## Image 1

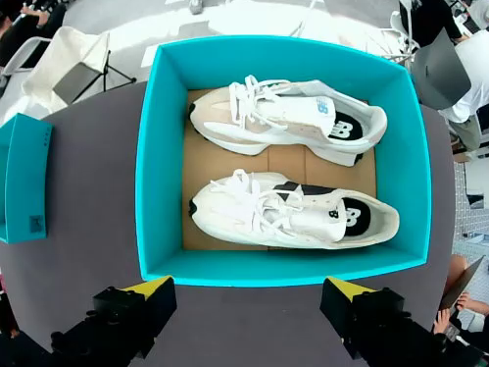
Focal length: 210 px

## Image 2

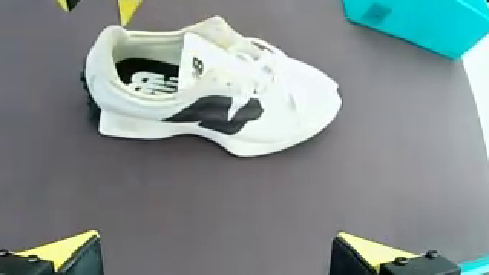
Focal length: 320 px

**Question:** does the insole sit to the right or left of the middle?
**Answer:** left

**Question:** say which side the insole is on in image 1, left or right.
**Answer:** right

